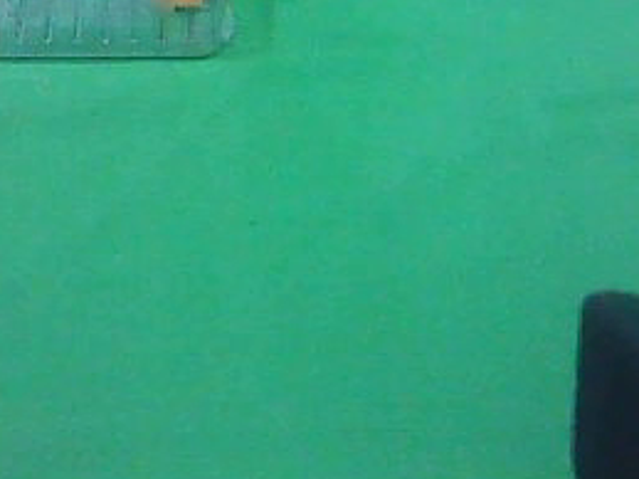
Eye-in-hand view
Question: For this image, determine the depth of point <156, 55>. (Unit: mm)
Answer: Around 452 mm.

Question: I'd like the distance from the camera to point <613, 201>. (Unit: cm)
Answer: Around 43.2 cm.

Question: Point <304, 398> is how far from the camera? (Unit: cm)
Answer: Around 38.3 cm.

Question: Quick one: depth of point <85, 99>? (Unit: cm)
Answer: Around 43.9 cm.

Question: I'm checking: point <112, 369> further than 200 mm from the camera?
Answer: Yes.

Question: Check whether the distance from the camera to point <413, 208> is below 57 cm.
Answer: Yes.

